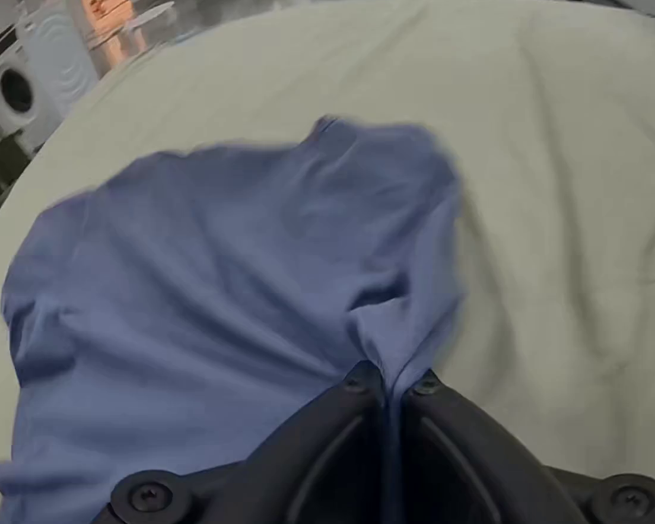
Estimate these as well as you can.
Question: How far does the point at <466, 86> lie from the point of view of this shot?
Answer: 34 centimeters

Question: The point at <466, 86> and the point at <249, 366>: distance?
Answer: 37 centimeters

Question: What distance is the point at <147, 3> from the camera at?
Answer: 480 centimeters

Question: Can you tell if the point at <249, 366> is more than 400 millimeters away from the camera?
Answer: no

